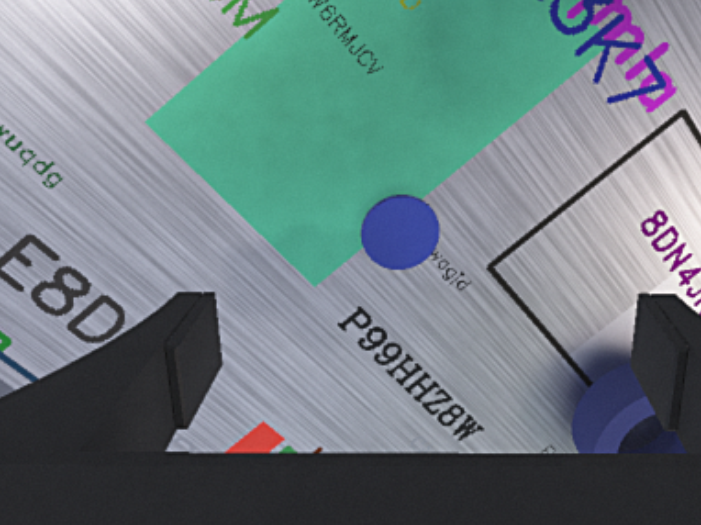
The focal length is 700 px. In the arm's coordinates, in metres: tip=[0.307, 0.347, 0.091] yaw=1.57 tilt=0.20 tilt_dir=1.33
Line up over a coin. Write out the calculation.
Coin: at (400, 232)
Spot straight below the gripper: (376, 202)
Error right in the image: about 0.007 m
Error up in the image: about -0.010 m
Image right, in the arm's axes = (cos(yaw), sin(yaw)) = (cos(1.57), sin(1.57)) = (0.001, 1.000)
Image up, in the arm's axes = (-sin(yaw), cos(yaw)) = (-1.000, 0.001)
Move = error right * image right + error up * image up = 0.007 * (0.001, 1.000) + (-0.010) * (-1.000, 0.001) = (0.010, 0.007) m
New position = tip + move = (0.307, 0.347) + (0.010, 0.007) = (0.317, 0.354) m
Length of the move = sqrt(0.010^2 + 0.007^2) = 0.012 m
Lined up before moving (within 0.02 m)? 0.012 < 0.02, so yes
